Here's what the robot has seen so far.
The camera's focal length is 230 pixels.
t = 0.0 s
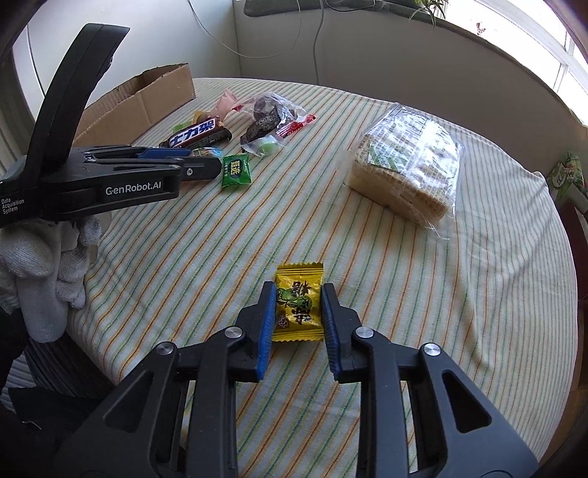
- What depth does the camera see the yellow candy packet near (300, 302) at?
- approx. 112 mm
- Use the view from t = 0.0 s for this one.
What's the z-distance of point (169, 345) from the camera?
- approx. 65 mm
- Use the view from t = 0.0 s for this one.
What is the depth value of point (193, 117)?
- approx. 235 mm
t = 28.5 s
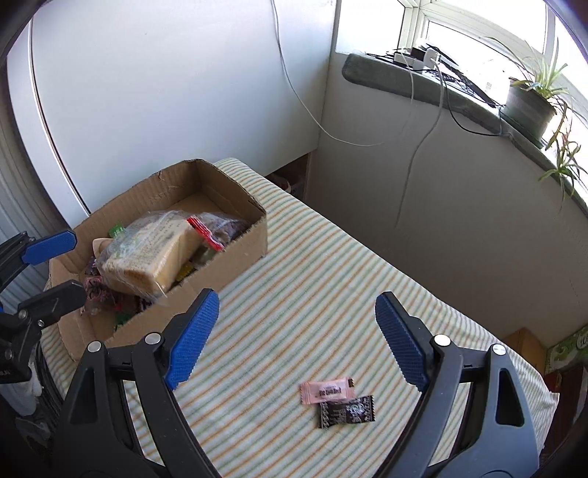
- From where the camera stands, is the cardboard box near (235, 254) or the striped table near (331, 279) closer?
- the cardboard box
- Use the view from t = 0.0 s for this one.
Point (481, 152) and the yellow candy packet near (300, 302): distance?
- approx. 298 mm
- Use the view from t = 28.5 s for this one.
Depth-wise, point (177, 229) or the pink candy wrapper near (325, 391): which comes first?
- the pink candy wrapper near (325, 391)
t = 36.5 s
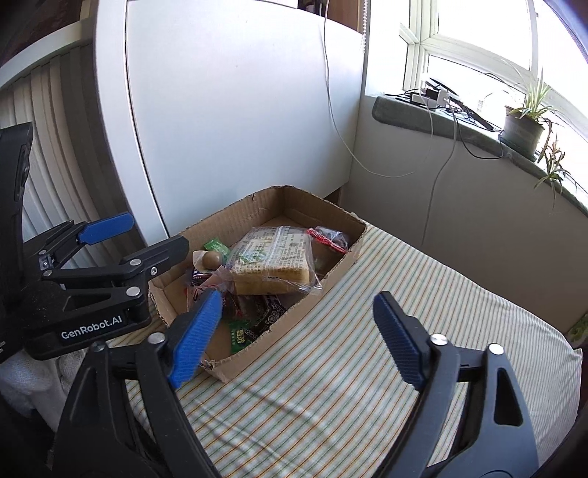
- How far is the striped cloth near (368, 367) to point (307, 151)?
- approx. 463 mm
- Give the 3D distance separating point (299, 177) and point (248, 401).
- approx. 480 mm
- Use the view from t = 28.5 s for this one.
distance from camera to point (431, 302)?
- approx. 229 mm
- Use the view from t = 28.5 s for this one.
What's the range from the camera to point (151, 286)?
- approx. 150 mm
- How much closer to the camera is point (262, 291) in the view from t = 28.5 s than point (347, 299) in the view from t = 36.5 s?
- 41 mm
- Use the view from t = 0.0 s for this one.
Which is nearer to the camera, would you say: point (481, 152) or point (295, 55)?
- point (481, 152)
